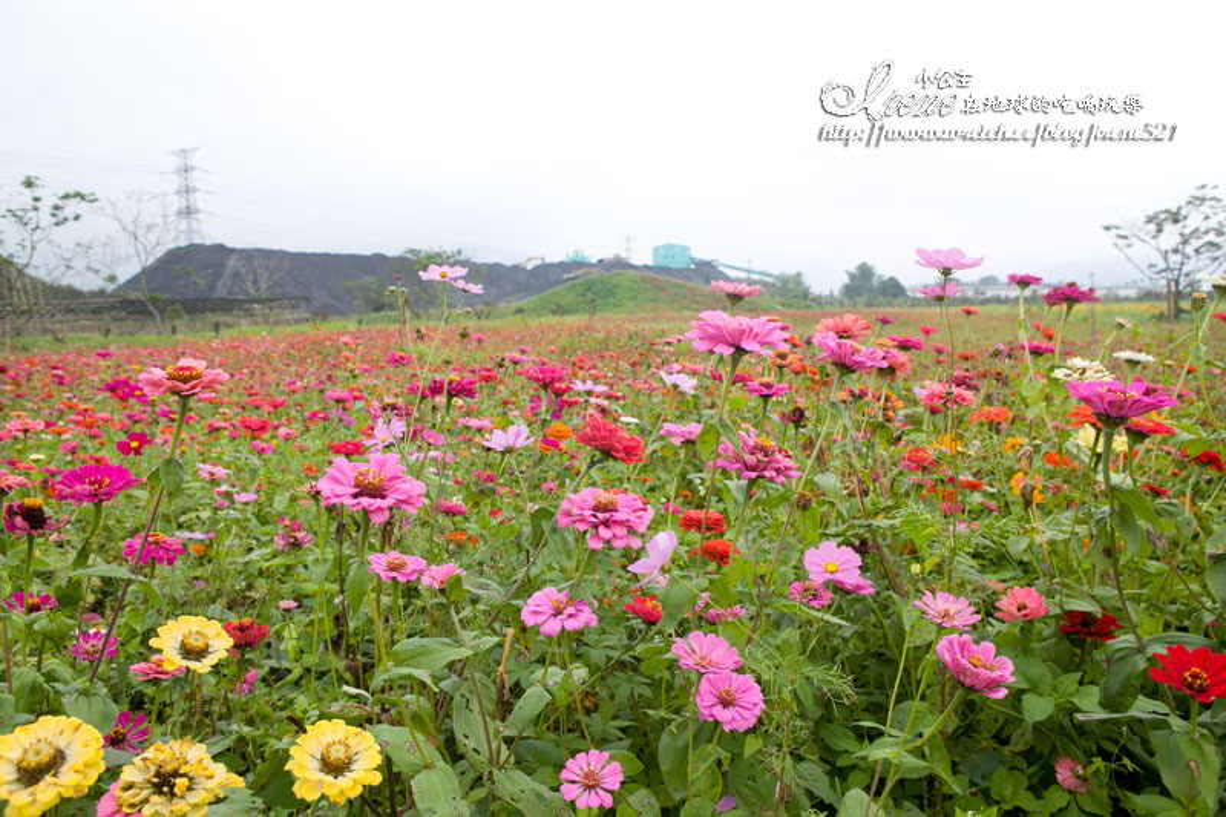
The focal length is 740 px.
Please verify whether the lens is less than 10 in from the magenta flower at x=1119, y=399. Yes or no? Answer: No
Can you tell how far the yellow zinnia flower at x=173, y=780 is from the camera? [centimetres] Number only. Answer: 37.7
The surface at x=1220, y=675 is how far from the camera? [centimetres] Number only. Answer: 47.5
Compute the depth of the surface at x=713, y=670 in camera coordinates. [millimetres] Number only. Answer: 495
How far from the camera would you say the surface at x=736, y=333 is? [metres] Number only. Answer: 0.534
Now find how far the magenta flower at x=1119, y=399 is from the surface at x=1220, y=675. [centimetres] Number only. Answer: 18.6
